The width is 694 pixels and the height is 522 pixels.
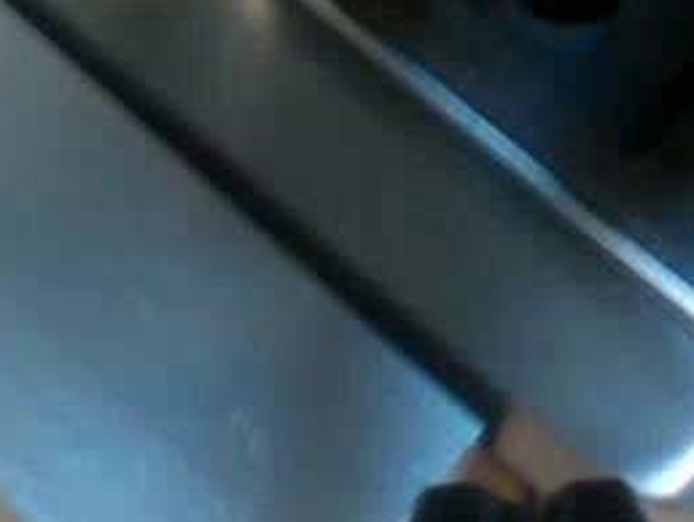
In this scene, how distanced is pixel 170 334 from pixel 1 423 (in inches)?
1.00

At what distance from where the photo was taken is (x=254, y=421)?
0.748ft

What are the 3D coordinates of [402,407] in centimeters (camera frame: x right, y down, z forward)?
(0.8, 2.1, 22.8)

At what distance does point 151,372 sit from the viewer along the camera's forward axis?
0.754ft

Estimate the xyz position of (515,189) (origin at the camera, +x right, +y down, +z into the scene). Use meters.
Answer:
(0.024, -0.010, 0.232)

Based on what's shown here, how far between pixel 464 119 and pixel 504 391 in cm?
3.9

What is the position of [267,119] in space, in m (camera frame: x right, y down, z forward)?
(-0.012, -0.021, 0.238)

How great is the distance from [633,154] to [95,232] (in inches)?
3.06

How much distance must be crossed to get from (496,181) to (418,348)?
27 mm

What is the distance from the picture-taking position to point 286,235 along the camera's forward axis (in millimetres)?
238

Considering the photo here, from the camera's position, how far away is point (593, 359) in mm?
227

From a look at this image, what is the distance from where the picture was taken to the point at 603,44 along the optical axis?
0.236 meters

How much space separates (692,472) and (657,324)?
2.1cm

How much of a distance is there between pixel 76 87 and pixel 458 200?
0.058 metres

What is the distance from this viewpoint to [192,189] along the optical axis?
0.778ft

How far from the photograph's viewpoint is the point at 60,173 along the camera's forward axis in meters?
0.238

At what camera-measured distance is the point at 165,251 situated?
9.25 inches

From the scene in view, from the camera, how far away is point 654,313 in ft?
0.742
